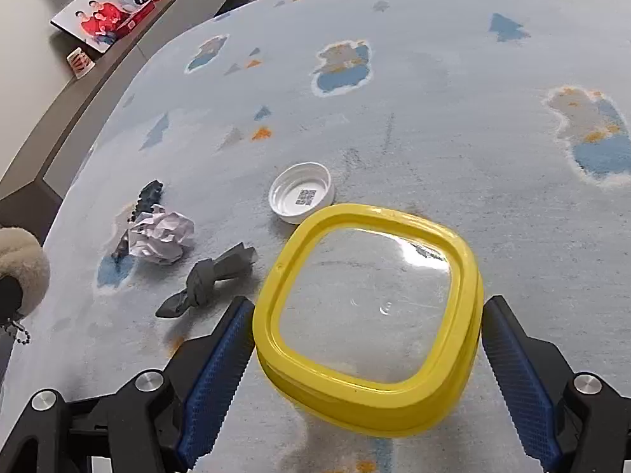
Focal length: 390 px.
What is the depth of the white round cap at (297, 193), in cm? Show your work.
Real span ≈ 4.3 cm
Edges: (271, 211), (329, 172)
Span in the image = sqrt((329 - 271)^2 + (211 - 172)^2) = 70 px
Distance from the camera = focal length * real span / span in the image = 390 * 4.3 / 70 = 24.0 cm
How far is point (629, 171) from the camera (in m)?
0.187
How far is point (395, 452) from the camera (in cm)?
14.1
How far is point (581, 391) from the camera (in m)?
0.068
